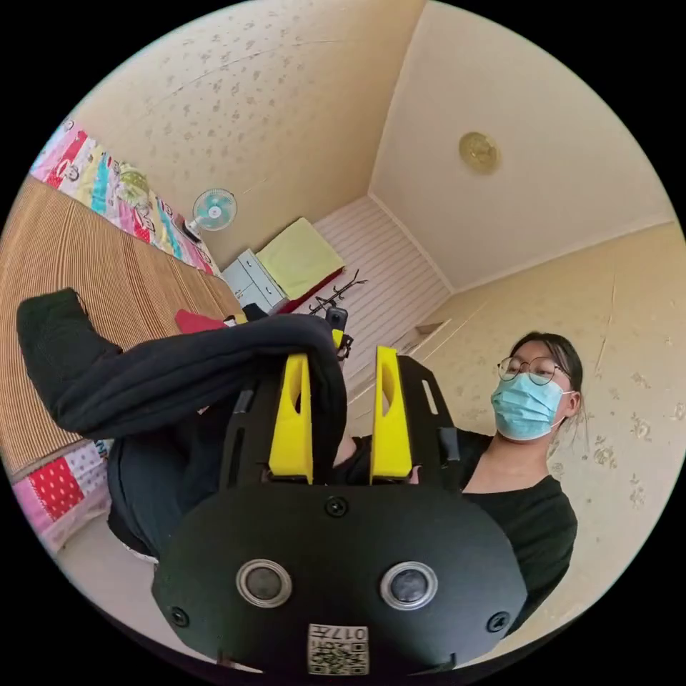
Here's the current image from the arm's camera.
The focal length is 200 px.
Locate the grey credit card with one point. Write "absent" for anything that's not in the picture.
absent
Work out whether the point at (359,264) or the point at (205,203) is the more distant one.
The point at (359,264)
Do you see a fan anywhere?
Yes
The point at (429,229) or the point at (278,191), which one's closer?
The point at (278,191)
